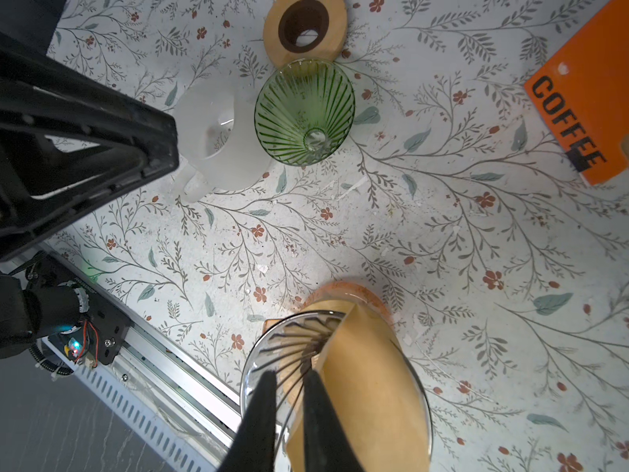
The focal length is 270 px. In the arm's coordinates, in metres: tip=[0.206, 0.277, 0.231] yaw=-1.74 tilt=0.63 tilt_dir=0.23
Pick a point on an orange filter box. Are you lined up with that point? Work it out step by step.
Orange filter box: at (596, 90)
Going straight down, the gripper lands at: (320, 334)
Gap right in the image ≈ 0.206 m
Gap up in the image ≈ 0.165 m
Image right, in the arm's axes = (cos(yaw), sin(yaw)) = (cos(-1.74), sin(-1.74)) = (-0.168, -0.986)
Image up, in the arm's axes = (-sin(yaw), cos(yaw)) = (0.986, -0.168)
Move = gap right * image right + gap up * image up = 0.206 * (-0.168, -0.986) + 0.165 * (0.986, -0.168) = (0.128, -0.231) m
New position = tip + move = (0.206, 0.277) + (0.128, -0.231) = (0.334, 0.046) m
Length of the move = sqrt(0.128^2 + (-0.231)^2) = 0.264 m
Lined up (within 0.02 m)? 0.264 >= 0.02, so no
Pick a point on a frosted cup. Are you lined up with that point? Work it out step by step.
Frosted cup: at (207, 166)
Going straight down, the gripper lands at: (320, 334)
Gap right in the image ≈ -0.127 m
Gap up in the image ≈ 0.134 m
Image right, in the arm's axes = (cos(yaw), sin(yaw)) = (cos(-1.74), sin(-1.74)) = (-0.168, -0.986)
Image up, in the arm's axes = (-sin(yaw), cos(yaw)) = (0.986, -0.168)
Move = gap right * image right + gap up * image up = -0.127 * (-0.168, -0.986) + 0.134 * (0.986, -0.168) = (0.153, 0.103) m
New position = tip + move = (0.206, 0.277) + (0.153, 0.103) = (0.359, 0.380) m
Length of the move = sqrt(0.153^2 + 0.103^2) = 0.184 m
Lined up (within 0.02 m)? 0.184 >= 0.02, so no
